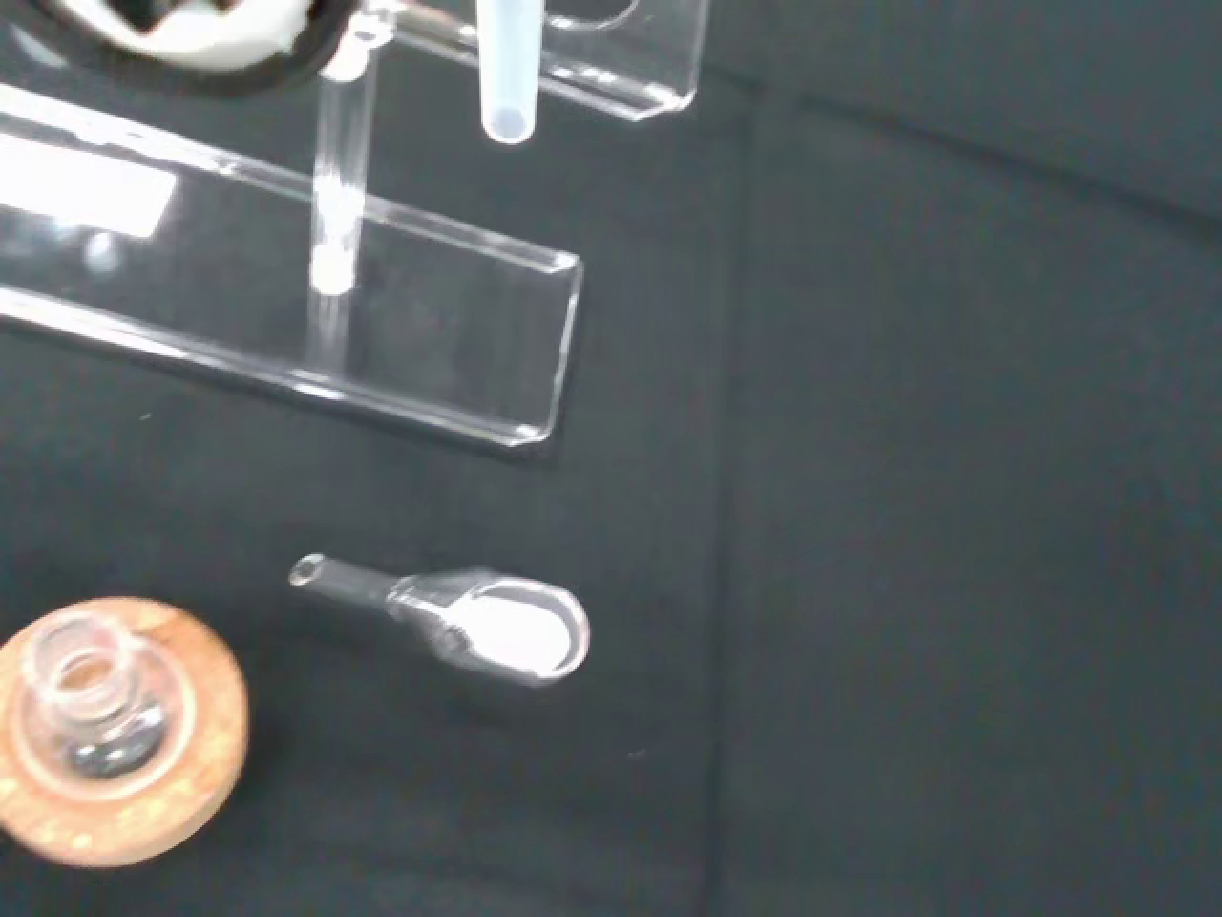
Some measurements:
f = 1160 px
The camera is 41.1 centimetres above the work surface.
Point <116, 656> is 7.5 centimetres above the work surface.
